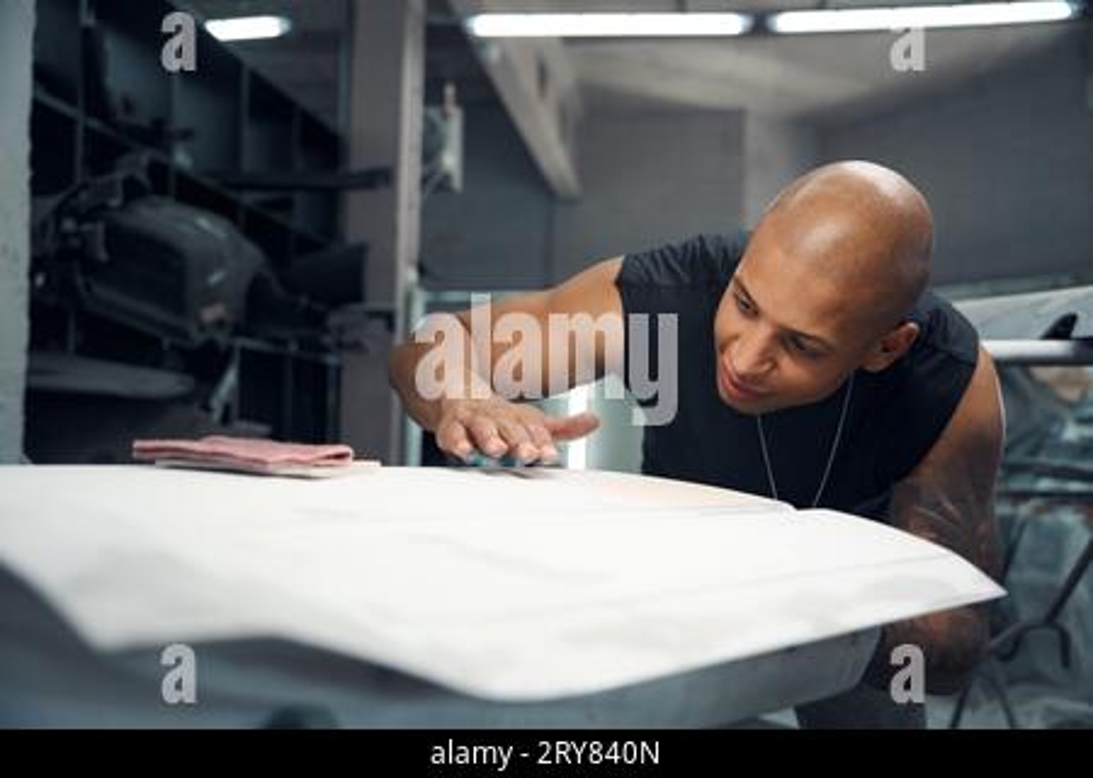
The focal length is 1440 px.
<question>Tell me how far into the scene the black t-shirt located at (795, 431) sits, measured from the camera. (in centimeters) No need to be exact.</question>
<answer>It's 174 cm away.</answer>
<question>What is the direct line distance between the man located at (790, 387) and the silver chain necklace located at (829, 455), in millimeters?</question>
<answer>Roughly 117 mm in a straight line.</answer>
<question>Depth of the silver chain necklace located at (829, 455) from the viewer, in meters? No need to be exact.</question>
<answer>The depth is 1.74 m.</answer>
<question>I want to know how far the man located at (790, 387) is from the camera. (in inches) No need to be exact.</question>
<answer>66 in or so.</answer>
